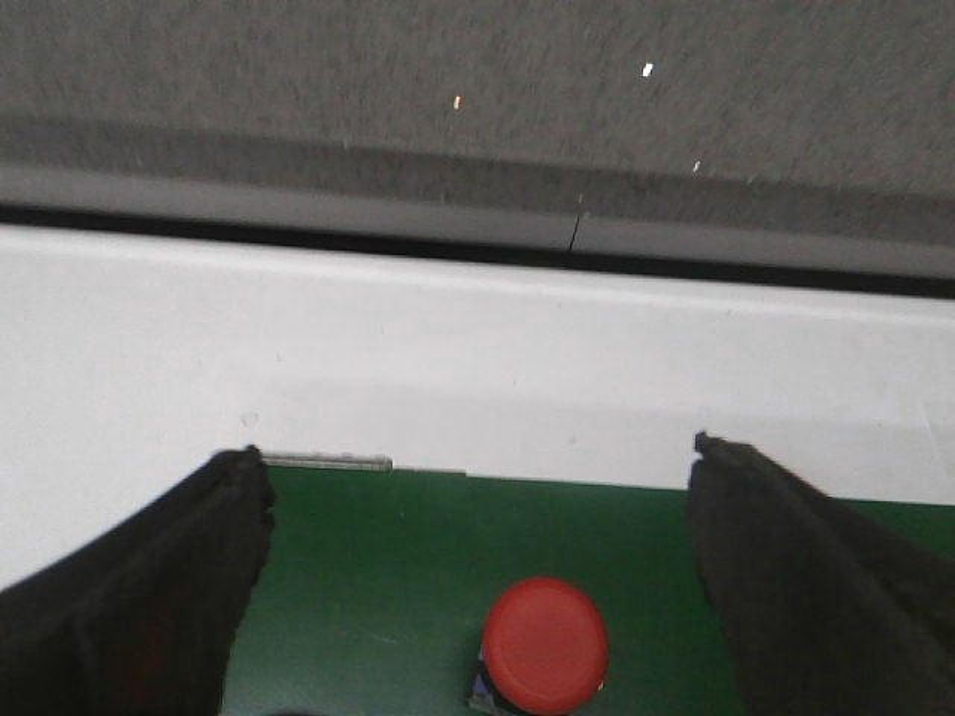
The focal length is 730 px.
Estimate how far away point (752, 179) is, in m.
0.402
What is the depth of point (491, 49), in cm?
44.4
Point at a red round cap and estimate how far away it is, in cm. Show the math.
Pixel: (545, 633)
Edge pixels: (484, 646), (608, 646)
Size in pixels = 608 − 484 = 124 px
Actual size ≈ 3.8 cm
Distance = focal length × actual size / size in pixels = 730 × 3.8 / 124 = 22.4 cm
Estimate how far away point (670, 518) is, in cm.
32.1
